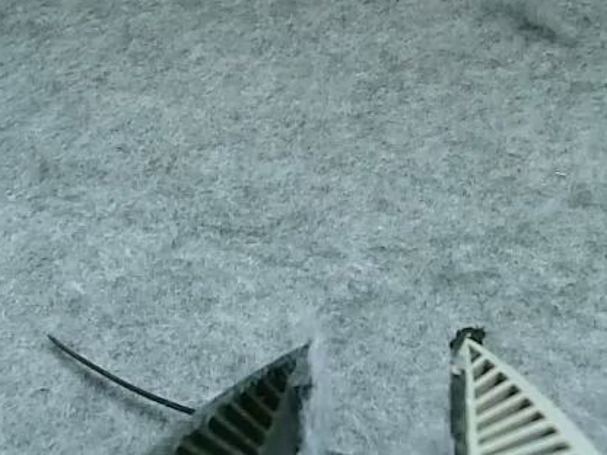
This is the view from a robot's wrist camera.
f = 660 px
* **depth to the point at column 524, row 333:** 17.0 cm
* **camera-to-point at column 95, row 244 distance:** 22.0 cm
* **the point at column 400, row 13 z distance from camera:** 25.5 cm
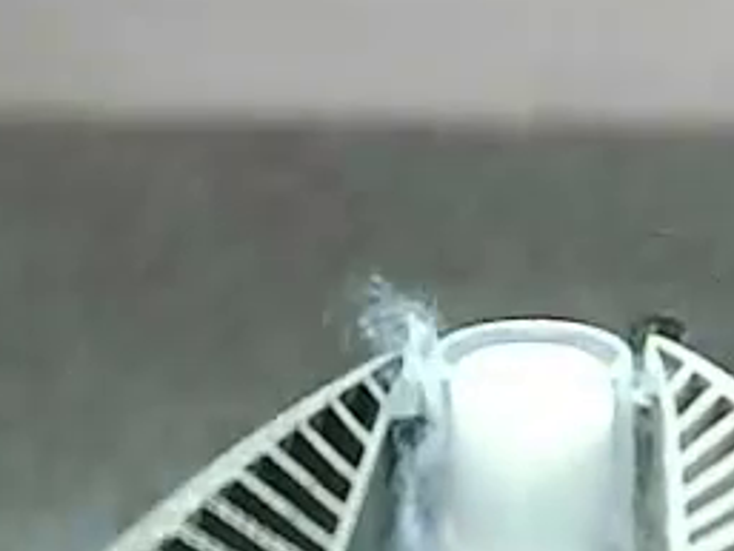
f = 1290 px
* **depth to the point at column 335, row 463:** 11.6 cm
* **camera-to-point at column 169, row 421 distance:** 42.1 cm
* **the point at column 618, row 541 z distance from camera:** 11.8 cm
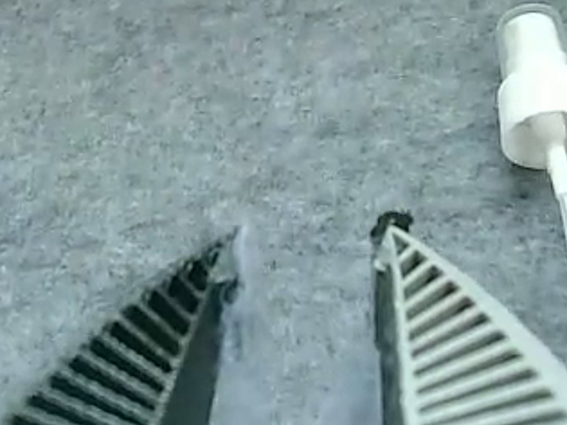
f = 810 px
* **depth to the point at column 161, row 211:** 22.6 cm
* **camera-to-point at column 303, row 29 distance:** 25.1 cm
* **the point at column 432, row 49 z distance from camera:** 23.5 cm
